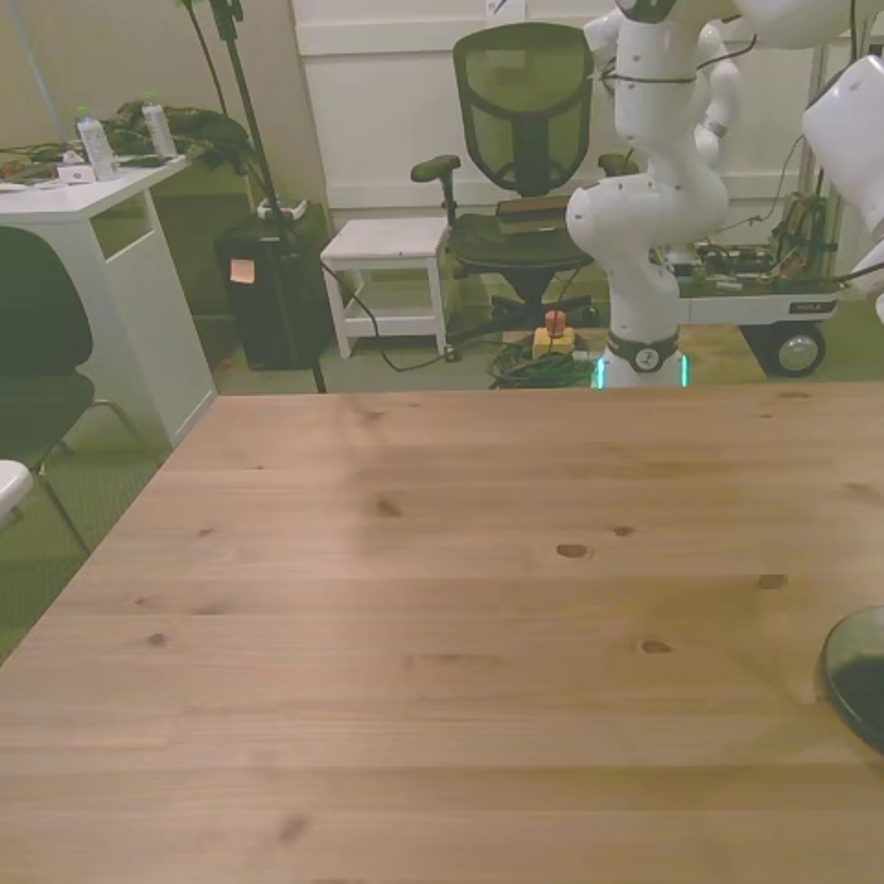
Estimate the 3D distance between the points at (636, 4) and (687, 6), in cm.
6.2
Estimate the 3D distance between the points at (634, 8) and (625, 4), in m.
0.02
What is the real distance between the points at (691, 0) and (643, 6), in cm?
5.7
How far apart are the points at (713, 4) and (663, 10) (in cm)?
6.5
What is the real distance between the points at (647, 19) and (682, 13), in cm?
4.2
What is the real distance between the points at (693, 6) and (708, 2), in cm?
1.8
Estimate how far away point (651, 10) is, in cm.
82.2
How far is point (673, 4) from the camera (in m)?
0.82
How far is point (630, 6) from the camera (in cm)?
82.8
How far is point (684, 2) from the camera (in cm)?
82.5
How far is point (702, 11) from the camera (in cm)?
84.9
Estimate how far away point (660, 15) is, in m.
0.83
